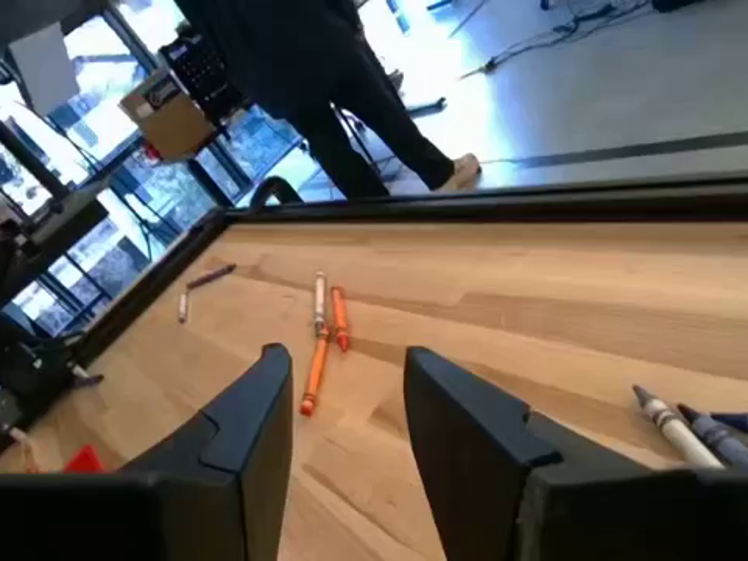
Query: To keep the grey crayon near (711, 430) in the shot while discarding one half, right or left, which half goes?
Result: left
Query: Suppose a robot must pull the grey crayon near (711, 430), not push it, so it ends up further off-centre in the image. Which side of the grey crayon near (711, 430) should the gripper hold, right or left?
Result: right
